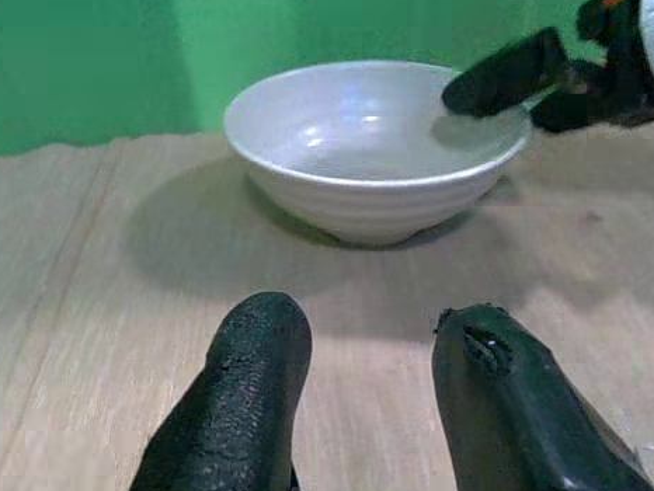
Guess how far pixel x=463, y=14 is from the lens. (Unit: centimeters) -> 39.7 cm
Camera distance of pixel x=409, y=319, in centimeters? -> 26.4 cm
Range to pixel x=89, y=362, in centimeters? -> 25.1 cm
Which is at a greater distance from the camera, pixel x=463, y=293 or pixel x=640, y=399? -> pixel x=463, y=293
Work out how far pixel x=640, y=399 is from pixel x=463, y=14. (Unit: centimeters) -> 28.3 cm
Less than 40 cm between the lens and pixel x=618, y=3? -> yes
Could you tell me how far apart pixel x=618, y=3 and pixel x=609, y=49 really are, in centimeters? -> 1.8 cm
